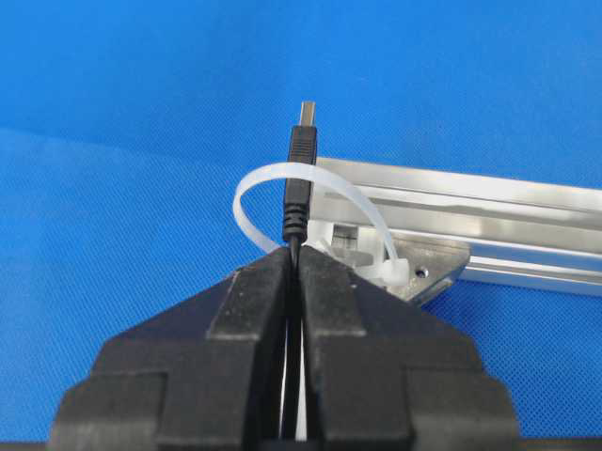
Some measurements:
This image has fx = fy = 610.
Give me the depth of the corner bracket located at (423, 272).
It's roughly 7.9 in from the lens.
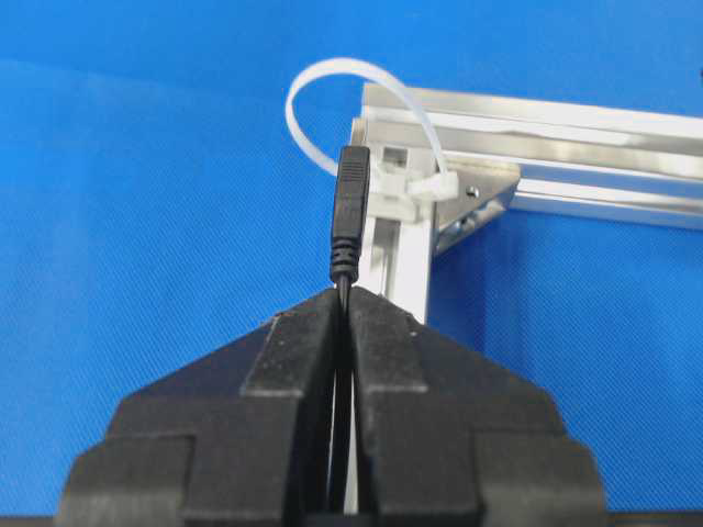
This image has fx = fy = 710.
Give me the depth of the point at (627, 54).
It's roughly 11.3 in from the lens.
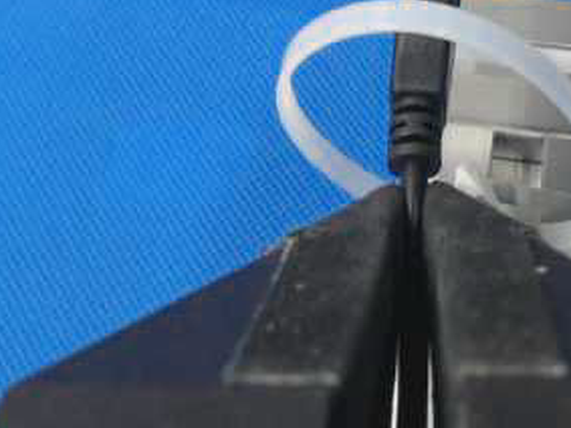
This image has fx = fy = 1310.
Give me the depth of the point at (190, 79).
It's roughly 9.3 in from the lens.
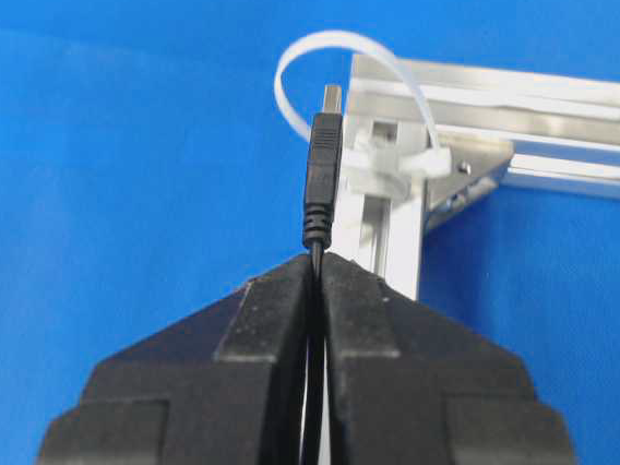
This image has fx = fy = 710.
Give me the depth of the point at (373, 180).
It's roughly 8.3 in from the lens.
